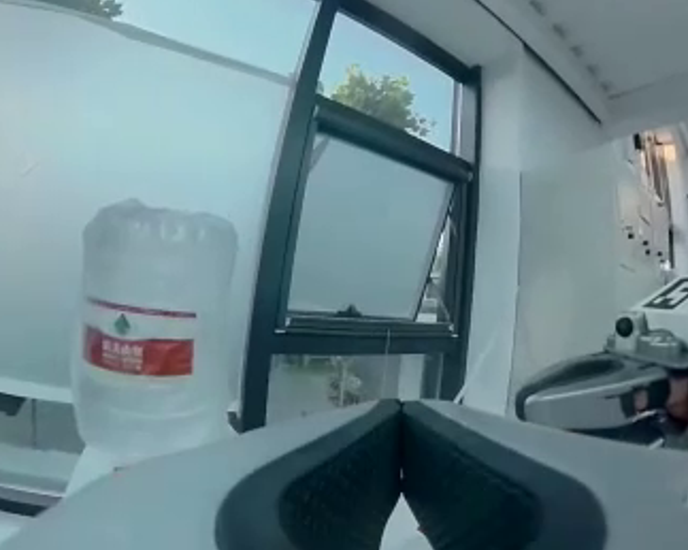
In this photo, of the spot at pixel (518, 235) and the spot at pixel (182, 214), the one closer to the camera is the spot at pixel (182, 214).
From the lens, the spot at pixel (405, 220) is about 57.7 in away.
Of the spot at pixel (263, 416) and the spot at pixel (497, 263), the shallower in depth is the spot at pixel (263, 416).
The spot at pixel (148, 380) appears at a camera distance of 18.0 in.
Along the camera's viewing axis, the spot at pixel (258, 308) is 40.6 in out.
